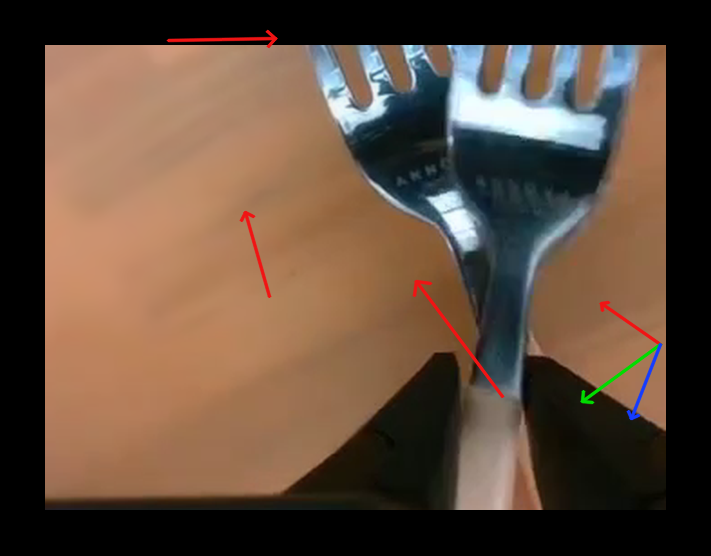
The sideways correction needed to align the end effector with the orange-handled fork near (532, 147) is 0.5 cm right.
